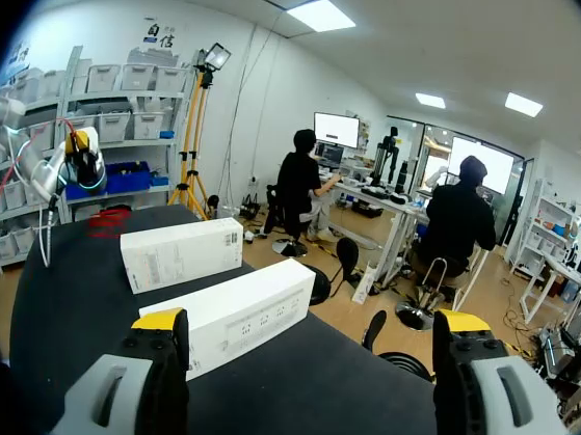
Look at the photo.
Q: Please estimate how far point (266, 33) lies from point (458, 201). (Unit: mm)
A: 3027 mm
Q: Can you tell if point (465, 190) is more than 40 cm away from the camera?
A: yes
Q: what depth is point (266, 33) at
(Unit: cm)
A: 220.2 cm
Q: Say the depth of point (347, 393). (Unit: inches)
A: 9.5 in
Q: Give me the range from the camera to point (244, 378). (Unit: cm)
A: 25.5 cm
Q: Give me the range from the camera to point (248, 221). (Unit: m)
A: 2.665 m
